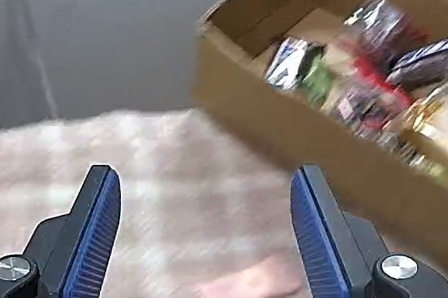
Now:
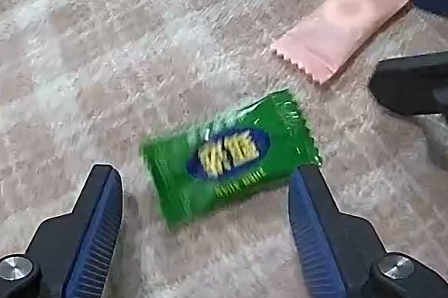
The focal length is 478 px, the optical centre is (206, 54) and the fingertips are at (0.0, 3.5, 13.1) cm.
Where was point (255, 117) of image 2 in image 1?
out of view
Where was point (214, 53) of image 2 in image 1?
[160, 277]
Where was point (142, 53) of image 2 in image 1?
[119, 258]
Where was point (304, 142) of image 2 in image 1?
out of view
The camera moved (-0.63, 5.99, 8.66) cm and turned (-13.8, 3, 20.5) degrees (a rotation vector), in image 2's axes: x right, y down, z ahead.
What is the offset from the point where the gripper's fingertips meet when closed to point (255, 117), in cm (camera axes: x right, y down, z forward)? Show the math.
In image 1: out of view, so can't triangulate
Depth ≈ 13.0 cm
Right of the camera = (x - centre x) × depth / focal length = (255 - 206) × 13.0 / 478 = 1.3 cm
Down from the camera = (y - centre y) × depth / focal length = (117 - 54) × 13.0 / 478 = 1.7 cm
Offset = (right, down, depth) - fingertips = (1.3, 1.7, 13.0) - (0.0, 3.5, 13.1) = (1.3, -1.8, -0.1) cm
Between the fingers? maybe
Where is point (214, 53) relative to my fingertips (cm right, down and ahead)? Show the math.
In image 1: (160, 277)
Lens distortion: too large to triangulate
Depth ≈ 15.1 cm
Right of the camera = (x - centre x) × depth / focal length = (214 - 206) × 15.1 / 478 = 0.3 cm
Down from the camera = (y - centre y) × depth / focal length = (53 - 54) × 15.1 / 478 = 0.0 cm
Offset = (right, down, depth) - fingertips = (0.3, 0.0, 15.1) - (0.0, 3.5, 13.1) = (0.3, -3.5, 2.0) cm
Between the fingers? no
